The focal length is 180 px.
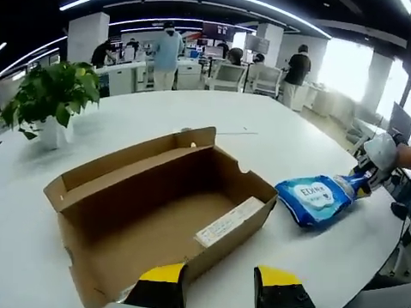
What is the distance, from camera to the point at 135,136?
54.3cm

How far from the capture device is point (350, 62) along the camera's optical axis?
286.5cm

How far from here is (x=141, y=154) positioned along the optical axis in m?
0.407

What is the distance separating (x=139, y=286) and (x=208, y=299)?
17.8 centimetres

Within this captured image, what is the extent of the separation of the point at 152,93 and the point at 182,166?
2.627ft

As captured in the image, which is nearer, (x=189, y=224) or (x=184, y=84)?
(x=189, y=224)

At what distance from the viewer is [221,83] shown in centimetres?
239.1

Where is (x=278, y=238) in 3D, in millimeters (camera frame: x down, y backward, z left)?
(147, -274, -128)

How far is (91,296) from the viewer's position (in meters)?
0.121

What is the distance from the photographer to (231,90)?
2480 millimetres

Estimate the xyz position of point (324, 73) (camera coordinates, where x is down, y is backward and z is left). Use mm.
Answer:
(-2231, -3627, -2976)

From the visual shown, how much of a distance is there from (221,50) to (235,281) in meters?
3.281

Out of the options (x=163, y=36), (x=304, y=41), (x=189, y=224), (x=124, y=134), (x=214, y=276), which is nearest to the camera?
(x=214, y=276)

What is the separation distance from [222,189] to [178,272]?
0.266 metres

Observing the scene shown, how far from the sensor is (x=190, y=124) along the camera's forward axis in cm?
63.3

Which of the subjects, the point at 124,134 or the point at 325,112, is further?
the point at 325,112

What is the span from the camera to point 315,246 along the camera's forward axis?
0.845ft

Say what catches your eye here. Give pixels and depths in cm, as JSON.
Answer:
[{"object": "cardboard shoe box", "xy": [157, 209], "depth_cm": 31.0}]
